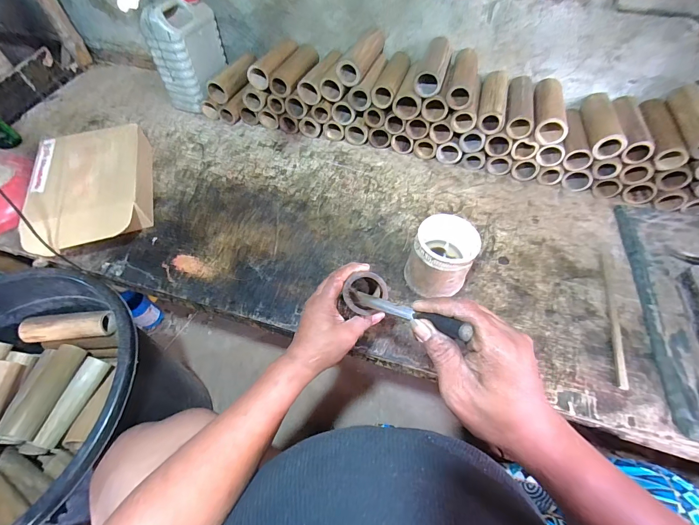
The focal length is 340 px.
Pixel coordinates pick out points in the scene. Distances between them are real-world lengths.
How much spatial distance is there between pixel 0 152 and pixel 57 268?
0.337m

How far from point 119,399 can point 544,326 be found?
0.699 metres

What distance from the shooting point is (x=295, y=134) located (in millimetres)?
871

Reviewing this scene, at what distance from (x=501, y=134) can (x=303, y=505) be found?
73.5cm

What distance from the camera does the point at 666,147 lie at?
0.645 meters

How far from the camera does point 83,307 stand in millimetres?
751

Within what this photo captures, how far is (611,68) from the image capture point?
711 millimetres

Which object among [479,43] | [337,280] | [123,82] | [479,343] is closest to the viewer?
[479,343]

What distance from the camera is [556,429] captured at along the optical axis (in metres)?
0.247

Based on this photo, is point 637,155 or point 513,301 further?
point 637,155

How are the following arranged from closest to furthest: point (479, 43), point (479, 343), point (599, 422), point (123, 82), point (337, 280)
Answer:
1. point (479, 343)
2. point (337, 280)
3. point (599, 422)
4. point (479, 43)
5. point (123, 82)

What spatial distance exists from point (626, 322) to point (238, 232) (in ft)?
2.390

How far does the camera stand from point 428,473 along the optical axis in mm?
310

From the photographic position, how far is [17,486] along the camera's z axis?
0.675 meters

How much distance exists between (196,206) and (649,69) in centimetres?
99.0

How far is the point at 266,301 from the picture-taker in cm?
60.0

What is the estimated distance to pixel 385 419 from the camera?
0.941 meters

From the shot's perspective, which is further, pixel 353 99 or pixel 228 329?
pixel 228 329

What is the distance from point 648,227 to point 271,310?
77.9 centimetres

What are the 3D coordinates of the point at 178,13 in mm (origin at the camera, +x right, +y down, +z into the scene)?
(-402, -584, 789)

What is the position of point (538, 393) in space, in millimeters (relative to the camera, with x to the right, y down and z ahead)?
(135, 93, 240)

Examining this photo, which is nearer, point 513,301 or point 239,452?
point 239,452

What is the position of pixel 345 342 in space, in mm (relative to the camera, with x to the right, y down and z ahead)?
(-5, 98, 414)
